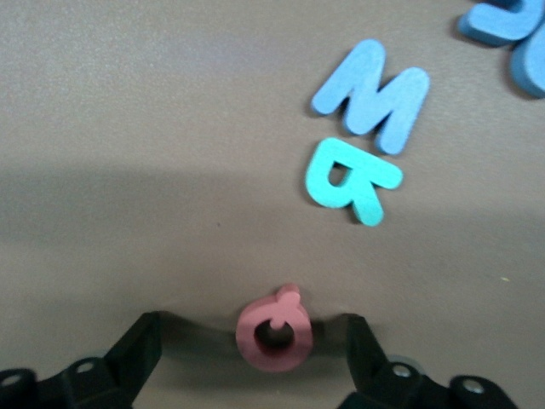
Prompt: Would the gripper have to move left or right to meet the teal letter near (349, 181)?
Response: My answer: right.

